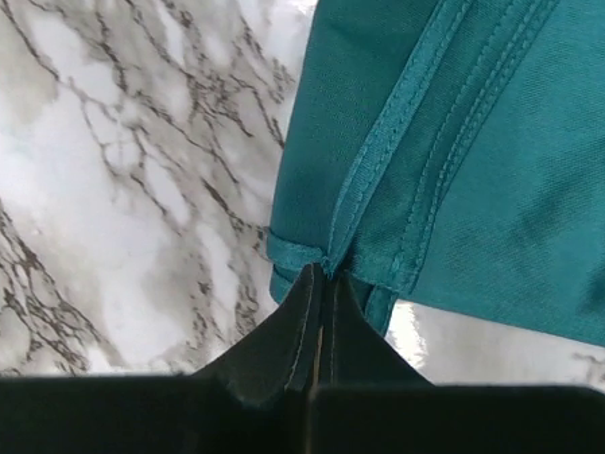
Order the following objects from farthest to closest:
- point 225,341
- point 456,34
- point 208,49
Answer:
point 225,341 → point 208,49 → point 456,34

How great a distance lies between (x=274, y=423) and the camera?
0.05 metres

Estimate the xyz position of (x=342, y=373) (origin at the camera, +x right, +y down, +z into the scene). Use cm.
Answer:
(0.6, 2.2, 7.9)

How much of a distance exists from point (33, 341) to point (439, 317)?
0.15m

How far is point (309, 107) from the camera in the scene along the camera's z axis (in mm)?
146

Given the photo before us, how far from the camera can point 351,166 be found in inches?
5.68

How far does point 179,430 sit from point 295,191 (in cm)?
11.7

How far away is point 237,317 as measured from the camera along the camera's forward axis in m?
0.18

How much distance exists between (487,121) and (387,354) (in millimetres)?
90

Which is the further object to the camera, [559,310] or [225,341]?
[225,341]

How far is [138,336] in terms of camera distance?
7.60 inches

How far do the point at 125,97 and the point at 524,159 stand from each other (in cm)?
12.4

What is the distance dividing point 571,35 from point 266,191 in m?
0.10

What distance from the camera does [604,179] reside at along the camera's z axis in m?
0.15

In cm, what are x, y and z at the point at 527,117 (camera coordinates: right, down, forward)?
(6.6, -3.2, 14.8)

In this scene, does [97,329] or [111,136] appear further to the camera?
[97,329]

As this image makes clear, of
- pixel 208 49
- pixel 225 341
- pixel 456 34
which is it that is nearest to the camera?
pixel 456 34

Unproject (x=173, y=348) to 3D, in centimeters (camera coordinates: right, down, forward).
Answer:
(-4.5, 4.3, 19.2)

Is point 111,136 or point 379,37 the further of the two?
point 111,136

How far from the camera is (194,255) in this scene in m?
0.18

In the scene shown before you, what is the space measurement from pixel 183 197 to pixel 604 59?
135mm

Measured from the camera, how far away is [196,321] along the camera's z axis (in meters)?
0.19

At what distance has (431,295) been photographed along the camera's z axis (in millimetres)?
169
